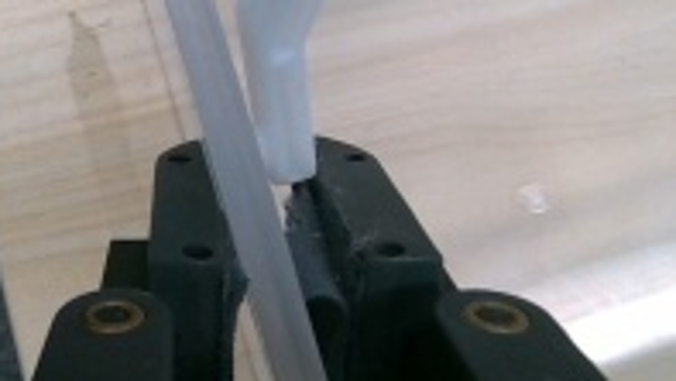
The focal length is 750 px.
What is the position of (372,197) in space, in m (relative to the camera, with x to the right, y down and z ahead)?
(0.004, 0.001, 0.098)

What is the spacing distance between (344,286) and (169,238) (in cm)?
2.1

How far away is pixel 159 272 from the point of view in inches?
3.18

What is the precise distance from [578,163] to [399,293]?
0.389 ft

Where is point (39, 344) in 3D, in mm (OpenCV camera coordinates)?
(-67, 35, 160)

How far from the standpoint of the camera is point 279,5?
102 millimetres

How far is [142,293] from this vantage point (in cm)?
7.8

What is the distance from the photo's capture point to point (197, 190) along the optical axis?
100 mm

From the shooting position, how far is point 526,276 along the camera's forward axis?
0.18 metres

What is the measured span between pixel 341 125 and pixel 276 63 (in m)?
0.08

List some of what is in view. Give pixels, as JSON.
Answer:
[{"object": "clear side wall", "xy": [190, 46]}]

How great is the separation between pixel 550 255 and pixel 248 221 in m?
0.11

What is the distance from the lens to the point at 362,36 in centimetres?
18.3

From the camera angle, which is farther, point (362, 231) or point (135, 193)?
point (135, 193)

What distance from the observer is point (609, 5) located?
0.650 ft

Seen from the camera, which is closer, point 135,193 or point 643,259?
point 135,193

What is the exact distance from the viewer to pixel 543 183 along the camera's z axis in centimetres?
18.9

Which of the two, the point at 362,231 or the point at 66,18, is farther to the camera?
the point at 66,18
